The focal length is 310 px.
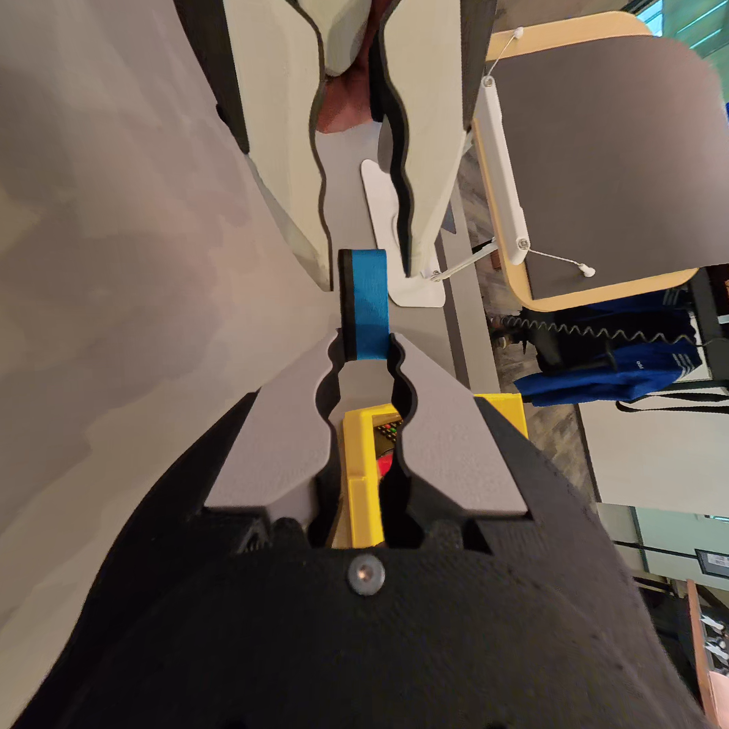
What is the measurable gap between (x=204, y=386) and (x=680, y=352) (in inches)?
83.55

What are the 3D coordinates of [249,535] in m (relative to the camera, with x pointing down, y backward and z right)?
(0.033, -0.059, -0.022)

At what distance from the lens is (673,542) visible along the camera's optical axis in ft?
13.006

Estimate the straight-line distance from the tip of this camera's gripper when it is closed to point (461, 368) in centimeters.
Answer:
44.9

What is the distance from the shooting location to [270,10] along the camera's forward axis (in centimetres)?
9.0

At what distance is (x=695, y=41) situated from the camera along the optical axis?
11.634ft

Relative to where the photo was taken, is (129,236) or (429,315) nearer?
(129,236)

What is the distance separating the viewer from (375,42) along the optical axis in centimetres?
10.1

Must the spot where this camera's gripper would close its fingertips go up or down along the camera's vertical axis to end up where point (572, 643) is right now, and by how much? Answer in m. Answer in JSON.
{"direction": "down", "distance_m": 0.054}

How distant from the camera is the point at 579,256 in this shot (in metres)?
0.357

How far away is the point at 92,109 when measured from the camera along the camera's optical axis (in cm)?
22.5

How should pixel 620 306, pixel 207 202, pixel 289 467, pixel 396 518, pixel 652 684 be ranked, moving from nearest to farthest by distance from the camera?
pixel 652 684
pixel 289 467
pixel 207 202
pixel 396 518
pixel 620 306

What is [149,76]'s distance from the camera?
257mm

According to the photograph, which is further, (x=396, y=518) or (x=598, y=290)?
(x=598, y=290)

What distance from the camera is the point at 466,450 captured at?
0.076 m

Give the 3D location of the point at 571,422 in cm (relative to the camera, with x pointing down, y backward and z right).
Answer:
(73.1, -386.2, 262.0)

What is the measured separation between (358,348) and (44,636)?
0.235m

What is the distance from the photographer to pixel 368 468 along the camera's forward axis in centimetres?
28.9

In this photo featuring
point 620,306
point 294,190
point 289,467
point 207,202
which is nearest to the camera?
point 289,467

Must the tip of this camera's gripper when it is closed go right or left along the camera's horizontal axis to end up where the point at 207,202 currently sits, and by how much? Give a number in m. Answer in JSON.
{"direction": "left", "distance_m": 0.142}

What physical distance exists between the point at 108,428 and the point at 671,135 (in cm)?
65.5

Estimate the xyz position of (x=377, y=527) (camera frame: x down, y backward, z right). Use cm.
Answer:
(15.1, -28.3, 1.2)

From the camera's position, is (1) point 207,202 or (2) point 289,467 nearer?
(2) point 289,467

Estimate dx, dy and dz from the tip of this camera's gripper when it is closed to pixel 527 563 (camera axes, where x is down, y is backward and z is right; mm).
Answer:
(51, 98, 29)

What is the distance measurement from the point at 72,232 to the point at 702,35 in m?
6.347

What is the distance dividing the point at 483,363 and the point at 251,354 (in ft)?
1.639

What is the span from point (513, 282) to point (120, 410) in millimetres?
395
